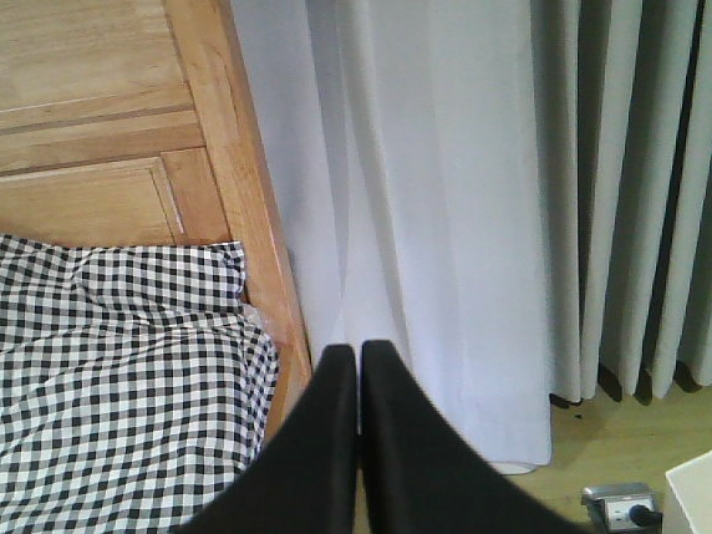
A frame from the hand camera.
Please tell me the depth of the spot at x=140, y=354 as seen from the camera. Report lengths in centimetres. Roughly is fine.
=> Estimated at 77 centimetres.
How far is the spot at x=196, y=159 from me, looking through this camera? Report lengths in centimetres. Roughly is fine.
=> It's 84 centimetres away.
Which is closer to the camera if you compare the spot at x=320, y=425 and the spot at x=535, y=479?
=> Closer: the spot at x=320, y=425
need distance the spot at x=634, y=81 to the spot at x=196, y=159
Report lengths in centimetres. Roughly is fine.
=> Straight line: 72 centimetres.
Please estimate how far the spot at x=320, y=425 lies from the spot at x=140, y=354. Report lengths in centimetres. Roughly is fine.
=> Just about 73 centimetres.
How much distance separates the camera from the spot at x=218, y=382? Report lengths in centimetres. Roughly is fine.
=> Maybe 74 centimetres.
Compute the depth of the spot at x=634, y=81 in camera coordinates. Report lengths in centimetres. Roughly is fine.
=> It's about 102 centimetres away.
